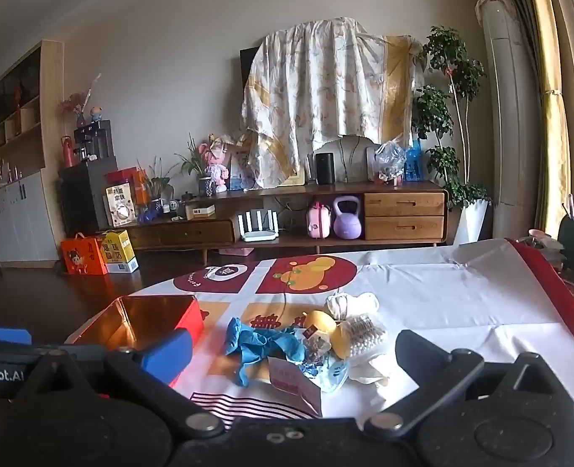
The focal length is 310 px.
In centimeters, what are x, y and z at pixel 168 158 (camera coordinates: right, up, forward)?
(-94.8, 60.9, 233.5)

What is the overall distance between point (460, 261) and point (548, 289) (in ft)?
0.847

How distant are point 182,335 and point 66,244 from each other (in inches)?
108.89

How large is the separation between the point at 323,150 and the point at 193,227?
1.030 metres

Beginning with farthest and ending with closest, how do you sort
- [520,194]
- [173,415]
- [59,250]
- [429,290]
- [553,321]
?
[59,250] > [520,194] > [429,290] > [553,321] > [173,415]

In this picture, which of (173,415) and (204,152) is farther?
(204,152)

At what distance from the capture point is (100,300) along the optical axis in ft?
5.938

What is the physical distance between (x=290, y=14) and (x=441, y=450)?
2423 millimetres

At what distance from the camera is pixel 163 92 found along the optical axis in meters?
2.179

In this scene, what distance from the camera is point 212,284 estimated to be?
72.2 centimetres

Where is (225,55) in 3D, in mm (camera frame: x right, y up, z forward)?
(-456, 1323, 2018)

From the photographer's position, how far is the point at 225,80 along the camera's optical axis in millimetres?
2072

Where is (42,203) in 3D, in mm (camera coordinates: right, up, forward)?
(-2328, 345, 2307)

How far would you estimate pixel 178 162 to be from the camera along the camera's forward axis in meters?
2.326

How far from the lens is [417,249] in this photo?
0.800 metres

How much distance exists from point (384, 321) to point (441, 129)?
166.9 centimetres

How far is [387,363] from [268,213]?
1803mm

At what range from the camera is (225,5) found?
6.223ft

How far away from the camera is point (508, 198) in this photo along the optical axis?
63.06 inches

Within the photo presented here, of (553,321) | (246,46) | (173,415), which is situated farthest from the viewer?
(246,46)

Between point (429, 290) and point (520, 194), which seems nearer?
point (429, 290)

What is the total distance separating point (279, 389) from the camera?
1.232 ft
